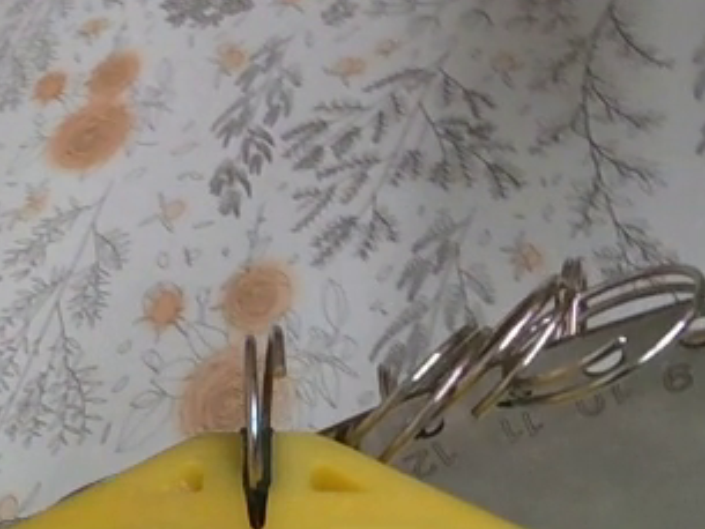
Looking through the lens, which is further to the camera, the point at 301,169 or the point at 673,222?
the point at 301,169

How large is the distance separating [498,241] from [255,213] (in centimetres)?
9.8

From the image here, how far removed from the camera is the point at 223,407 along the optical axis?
31.3 centimetres

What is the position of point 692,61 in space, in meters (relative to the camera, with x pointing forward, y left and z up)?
(0.343, -0.125, 0.076)

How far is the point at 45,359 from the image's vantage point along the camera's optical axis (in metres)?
0.348

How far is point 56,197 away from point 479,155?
191 millimetres

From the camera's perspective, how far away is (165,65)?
434 mm

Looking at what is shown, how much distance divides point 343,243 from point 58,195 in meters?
0.146

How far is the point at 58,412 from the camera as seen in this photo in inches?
13.07

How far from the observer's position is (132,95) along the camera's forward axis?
428mm

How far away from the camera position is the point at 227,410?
31.3 cm

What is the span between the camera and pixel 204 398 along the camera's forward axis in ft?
1.043

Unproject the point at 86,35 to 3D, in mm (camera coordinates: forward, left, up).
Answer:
(470, 145, 125)

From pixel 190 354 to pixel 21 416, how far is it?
70 millimetres

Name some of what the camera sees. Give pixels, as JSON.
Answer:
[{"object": "grey key blade", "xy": [694, 437]}, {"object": "keyring", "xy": [257, 410]}]

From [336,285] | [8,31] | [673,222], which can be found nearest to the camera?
[673,222]

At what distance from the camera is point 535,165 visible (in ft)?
1.102

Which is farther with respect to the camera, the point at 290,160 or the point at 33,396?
the point at 290,160
